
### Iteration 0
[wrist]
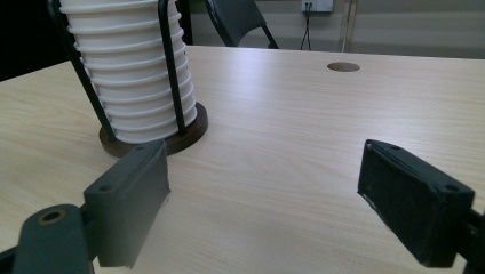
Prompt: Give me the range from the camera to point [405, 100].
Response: Around 28.5 cm


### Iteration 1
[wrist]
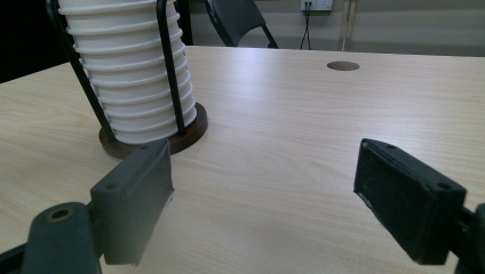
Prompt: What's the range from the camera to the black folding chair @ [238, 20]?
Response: Around 85.2 cm

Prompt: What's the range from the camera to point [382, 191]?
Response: Around 8.4 cm

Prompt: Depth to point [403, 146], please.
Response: Around 21.0 cm


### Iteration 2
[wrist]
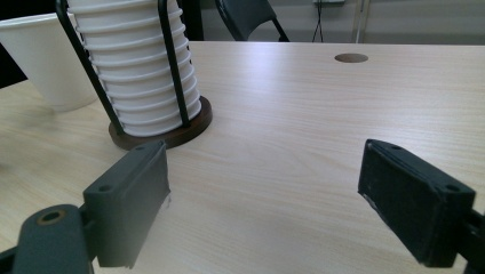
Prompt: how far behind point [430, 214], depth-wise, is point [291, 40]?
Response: Around 146.9 cm

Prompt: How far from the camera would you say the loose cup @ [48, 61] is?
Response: Around 28.4 cm

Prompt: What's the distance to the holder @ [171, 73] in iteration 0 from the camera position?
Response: Around 19.5 cm

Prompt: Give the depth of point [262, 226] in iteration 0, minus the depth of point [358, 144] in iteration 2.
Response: -5.4 cm

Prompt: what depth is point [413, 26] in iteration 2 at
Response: Around 126.9 cm

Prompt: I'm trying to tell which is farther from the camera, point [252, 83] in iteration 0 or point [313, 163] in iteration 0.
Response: Point [252, 83] in iteration 0

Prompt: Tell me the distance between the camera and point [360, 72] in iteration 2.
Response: Around 33.5 cm

